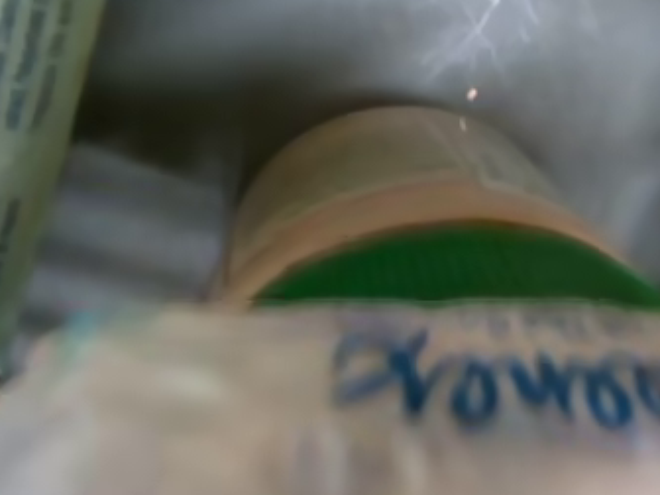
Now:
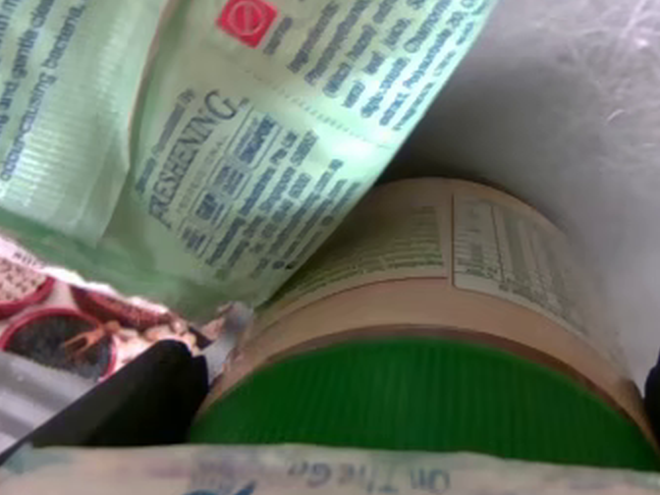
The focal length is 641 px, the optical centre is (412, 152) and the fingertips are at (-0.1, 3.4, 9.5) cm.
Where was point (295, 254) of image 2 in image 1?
out of view
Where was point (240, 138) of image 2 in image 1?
out of view
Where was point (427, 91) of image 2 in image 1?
[52, 82]
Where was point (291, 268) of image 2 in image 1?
out of view
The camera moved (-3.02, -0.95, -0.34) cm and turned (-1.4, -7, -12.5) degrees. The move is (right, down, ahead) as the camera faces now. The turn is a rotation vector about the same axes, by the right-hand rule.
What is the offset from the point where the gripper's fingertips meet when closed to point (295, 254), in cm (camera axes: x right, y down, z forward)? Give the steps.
In image 1: out of view, so can't triangulate
Depth by eye: about 8.8 cm
Right of the camera = (x - centre x) * depth / focal length = (295 - 412) * 8.8 / 641 = -1.6 cm
Down from the camera = (y - centre y) * depth / focal length = (254 - 152) * 8.8 / 641 = 1.4 cm
Offset = (right, down, depth) - fingertips = (-1.6, 1.4, 8.8) - (-0.1, 3.4, 9.5) = (-1.5, -2.0, -0.7) cm
If I closed now, would that point be between the fingertips? no
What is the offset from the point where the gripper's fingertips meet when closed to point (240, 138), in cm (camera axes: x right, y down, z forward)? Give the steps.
In image 1: out of view, so can't triangulate
Depth by eye: about 7.8 cm
Right of the camera = (x - centre x) * depth / focal length = (240 - 412) * 7.8 / 641 = -2.1 cm
Down from the camera = (y - centre y) * depth / focal length = (138 - 152) * 7.8 / 641 = -0.2 cm
Offset = (right, down, depth) - fingertips = (-2.1, -0.2, 7.8) - (-0.1, 3.4, 9.5) = (-2.0, -3.6, -1.7) cm
If I closed now, would that point be between the fingertips? no
